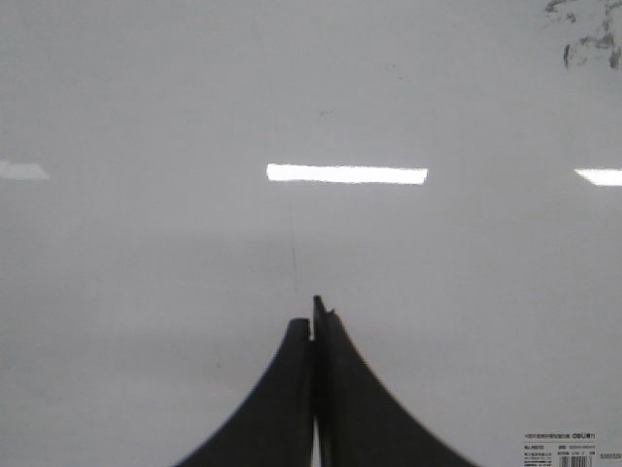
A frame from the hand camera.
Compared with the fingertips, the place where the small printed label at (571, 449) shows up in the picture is lower.
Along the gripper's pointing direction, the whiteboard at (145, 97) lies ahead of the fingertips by 9 in.
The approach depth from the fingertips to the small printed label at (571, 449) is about 5 in.
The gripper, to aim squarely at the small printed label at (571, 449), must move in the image down.
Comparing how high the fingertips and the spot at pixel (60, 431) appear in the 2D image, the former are higher.
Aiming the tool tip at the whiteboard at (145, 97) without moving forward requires 4 in to the left and 1 in up.
